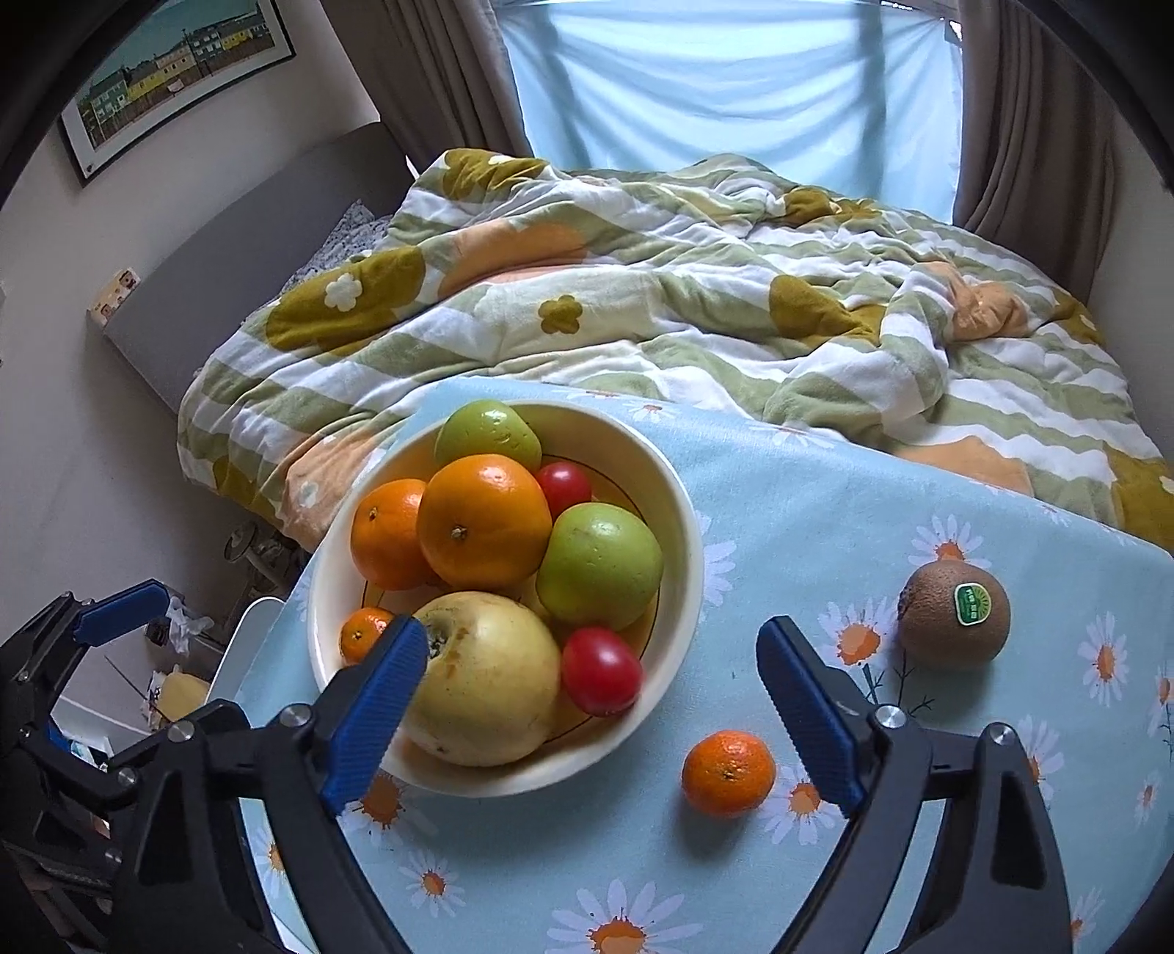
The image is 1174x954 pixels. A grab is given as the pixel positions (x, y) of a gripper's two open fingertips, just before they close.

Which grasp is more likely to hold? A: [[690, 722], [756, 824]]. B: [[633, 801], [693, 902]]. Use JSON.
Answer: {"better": "A", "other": "misses"}

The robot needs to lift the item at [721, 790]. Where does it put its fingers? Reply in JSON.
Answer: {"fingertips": [[691, 833], [755, 711]]}

